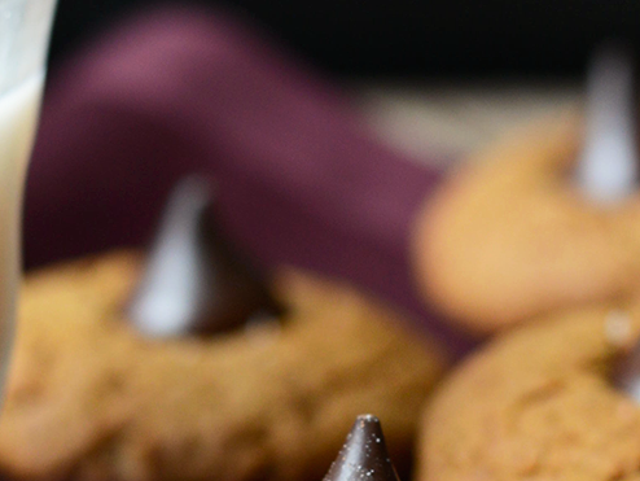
Along the camera's viewing axis, the point at (367, 199) is 42.5 cm out.
The estimated distance from the blurred cookie in background @ (197, 368) to the point at (561, 366) is 4.8 cm.
Checking the point at (591, 351) against the point at (544, 211), the farther from the camera turns out to be the point at (544, 211).
The depth of the blurred cookie in background @ (197, 368) is 31.0 cm.
The depth of the point at (561, 366) is 29.2 cm.
